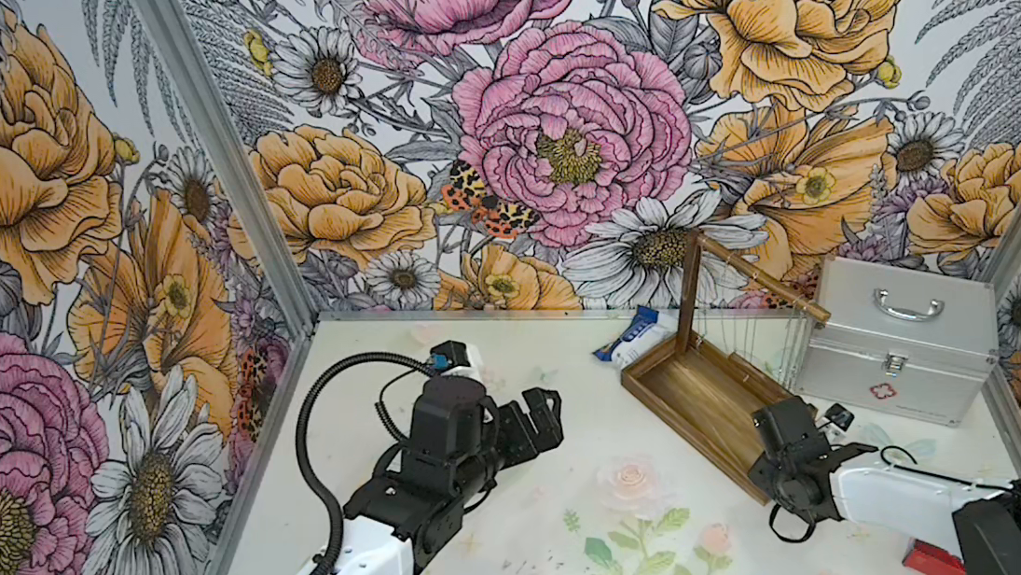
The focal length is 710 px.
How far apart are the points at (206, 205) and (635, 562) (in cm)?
77.3
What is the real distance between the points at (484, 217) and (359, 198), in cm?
19.2
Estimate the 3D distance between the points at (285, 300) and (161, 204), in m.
0.341
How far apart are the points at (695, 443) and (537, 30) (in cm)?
60.2
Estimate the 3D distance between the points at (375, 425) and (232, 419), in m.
0.466
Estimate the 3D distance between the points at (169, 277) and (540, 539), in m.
0.586
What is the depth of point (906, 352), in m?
1.009
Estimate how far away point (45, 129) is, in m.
0.704
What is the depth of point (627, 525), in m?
0.982
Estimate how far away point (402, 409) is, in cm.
111.3
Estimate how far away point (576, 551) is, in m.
0.958
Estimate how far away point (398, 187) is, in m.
1.087
